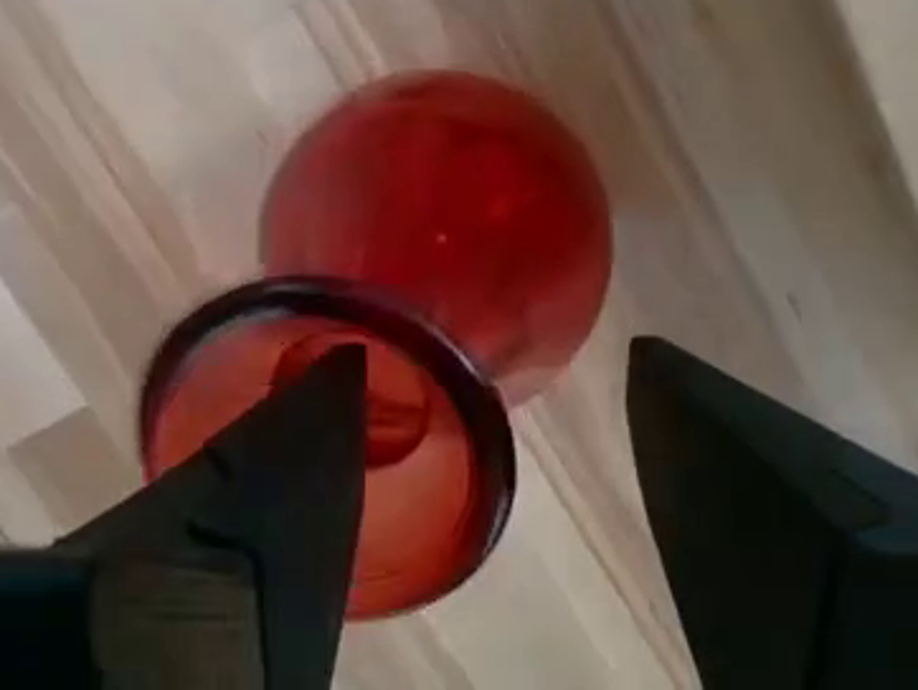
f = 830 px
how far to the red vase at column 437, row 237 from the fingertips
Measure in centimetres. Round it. It's 3 cm.
